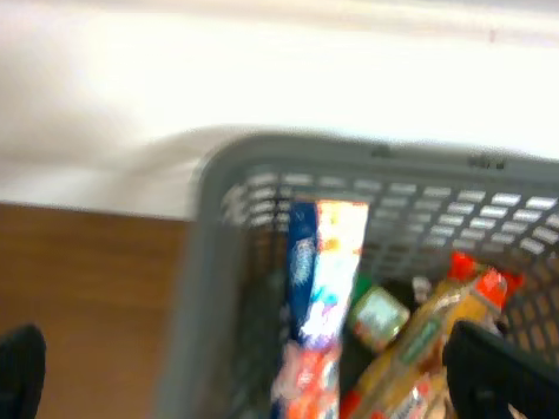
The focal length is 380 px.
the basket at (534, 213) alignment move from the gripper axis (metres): 0.297 right; 0.113 down
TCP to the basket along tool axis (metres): 0.295
